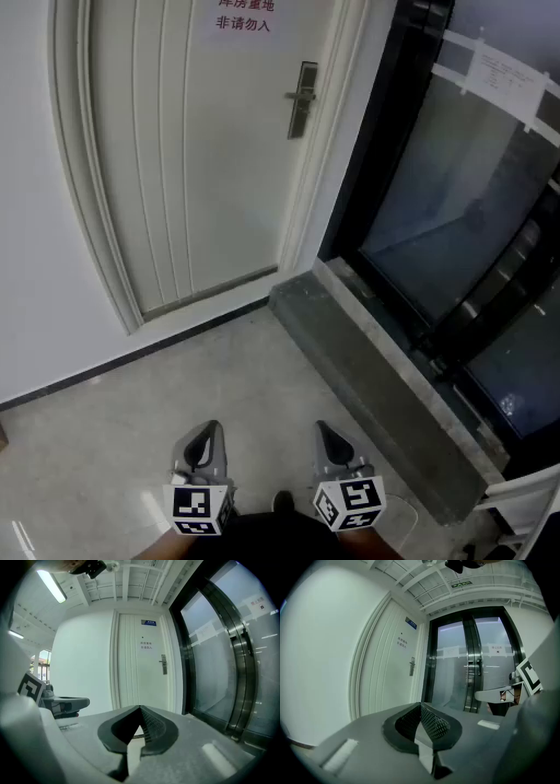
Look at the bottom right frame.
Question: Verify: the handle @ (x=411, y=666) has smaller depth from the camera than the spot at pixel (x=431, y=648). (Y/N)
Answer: Y

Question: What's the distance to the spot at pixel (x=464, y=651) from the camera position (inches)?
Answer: about 41.4 in

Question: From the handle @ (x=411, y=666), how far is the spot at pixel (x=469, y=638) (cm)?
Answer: about 118.7 cm

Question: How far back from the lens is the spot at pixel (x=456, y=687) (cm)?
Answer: about 106.3 cm

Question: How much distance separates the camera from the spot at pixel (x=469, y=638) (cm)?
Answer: about 98.1 cm

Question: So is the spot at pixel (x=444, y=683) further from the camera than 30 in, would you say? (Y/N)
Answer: Y

